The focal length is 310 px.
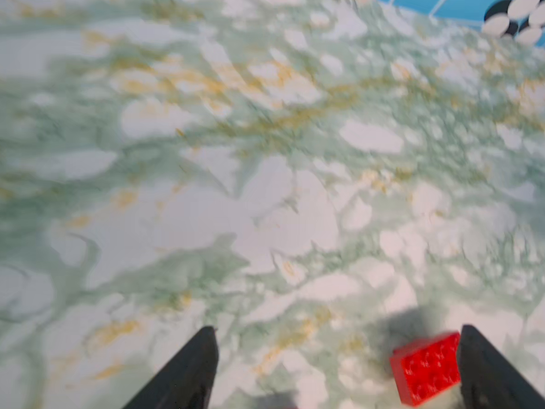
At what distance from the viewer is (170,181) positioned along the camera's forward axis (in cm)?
29.5

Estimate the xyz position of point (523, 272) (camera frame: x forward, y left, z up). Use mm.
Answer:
(333, -299, -78)

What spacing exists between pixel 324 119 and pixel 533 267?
0.307 metres

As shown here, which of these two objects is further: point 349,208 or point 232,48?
point 232,48

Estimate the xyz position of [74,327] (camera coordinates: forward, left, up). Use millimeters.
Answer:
(251, 130, -76)

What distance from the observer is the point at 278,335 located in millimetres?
270

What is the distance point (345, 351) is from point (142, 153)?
0.241 meters

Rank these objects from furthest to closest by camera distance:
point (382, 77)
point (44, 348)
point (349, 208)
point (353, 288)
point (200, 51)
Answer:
point (382, 77), point (200, 51), point (349, 208), point (353, 288), point (44, 348)

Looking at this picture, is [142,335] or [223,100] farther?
[223,100]

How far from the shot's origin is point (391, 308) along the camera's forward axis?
0.962 ft

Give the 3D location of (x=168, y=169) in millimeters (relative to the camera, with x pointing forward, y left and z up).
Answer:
(298, 89, 31)

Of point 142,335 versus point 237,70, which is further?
point 237,70

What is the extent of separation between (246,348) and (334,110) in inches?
9.78

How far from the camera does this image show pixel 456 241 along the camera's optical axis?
33.0cm

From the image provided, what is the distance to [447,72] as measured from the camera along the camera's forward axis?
427 millimetres

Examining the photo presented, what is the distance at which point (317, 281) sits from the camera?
0.290 m

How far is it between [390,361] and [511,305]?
17.7 cm

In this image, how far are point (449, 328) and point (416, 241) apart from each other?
0.084 m

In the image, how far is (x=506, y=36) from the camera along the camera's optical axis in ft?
1.675

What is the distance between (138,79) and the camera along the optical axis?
1.051 ft

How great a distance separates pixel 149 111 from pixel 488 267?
1.286 feet

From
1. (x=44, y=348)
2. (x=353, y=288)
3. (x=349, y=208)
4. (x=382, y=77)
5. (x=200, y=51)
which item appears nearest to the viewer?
(x=44, y=348)

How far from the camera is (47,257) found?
0.262 m
